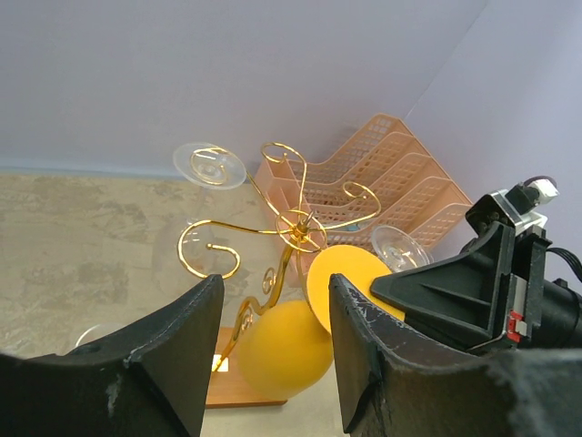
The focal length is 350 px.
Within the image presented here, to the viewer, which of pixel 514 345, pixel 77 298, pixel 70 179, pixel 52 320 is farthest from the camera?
pixel 70 179

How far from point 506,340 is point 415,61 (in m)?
0.835

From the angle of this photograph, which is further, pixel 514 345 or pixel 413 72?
pixel 413 72

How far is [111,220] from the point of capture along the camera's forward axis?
653mm

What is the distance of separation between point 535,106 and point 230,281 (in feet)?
2.446

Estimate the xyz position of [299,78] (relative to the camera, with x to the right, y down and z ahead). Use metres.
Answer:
(0.009, -0.316, 0.781)

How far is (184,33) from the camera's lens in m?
0.614

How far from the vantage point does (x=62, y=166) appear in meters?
0.694

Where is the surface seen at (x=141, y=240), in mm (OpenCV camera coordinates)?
(-285, 35, 651)

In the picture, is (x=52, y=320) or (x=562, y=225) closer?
(x=52, y=320)

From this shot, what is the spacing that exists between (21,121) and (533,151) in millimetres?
1010

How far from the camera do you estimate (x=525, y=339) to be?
217 millimetres

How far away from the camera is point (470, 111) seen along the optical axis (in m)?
0.874

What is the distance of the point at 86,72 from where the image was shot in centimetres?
59.5

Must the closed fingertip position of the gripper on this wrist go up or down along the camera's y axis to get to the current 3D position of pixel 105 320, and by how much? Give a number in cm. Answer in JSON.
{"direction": "down", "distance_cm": 12.3}

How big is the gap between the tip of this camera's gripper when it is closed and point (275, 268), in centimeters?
60.7

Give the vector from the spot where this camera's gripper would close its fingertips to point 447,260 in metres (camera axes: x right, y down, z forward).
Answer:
(0.119, 0.004, 0.109)

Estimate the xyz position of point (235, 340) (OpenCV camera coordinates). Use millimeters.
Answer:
(-84, 168, 496)

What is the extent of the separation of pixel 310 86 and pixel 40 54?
1.673 feet

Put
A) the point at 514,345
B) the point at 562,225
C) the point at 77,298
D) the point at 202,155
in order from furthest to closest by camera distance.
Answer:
the point at 562,225 > the point at 77,298 > the point at 202,155 > the point at 514,345

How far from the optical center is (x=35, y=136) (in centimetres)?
63.5

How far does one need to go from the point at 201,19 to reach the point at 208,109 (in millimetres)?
179

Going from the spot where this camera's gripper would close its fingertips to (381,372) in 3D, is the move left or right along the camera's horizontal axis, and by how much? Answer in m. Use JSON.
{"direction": "right", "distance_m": 0.025}

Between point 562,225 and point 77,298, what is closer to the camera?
point 77,298

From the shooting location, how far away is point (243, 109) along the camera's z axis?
782mm

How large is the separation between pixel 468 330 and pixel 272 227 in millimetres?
638

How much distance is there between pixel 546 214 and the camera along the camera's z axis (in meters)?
0.748
